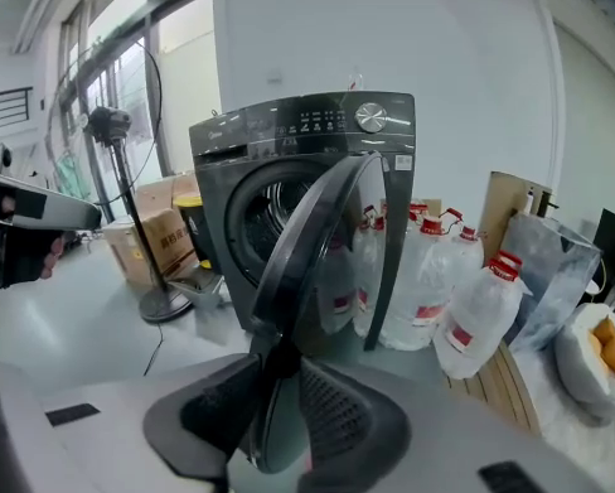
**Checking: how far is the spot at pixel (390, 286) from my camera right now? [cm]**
56.3

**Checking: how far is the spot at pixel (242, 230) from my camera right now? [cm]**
59.5

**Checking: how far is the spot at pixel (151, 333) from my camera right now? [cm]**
78.9

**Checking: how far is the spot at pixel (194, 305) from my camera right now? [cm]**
99.7

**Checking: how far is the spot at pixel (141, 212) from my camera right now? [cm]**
121.7

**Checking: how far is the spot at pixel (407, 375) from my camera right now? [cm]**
63.3

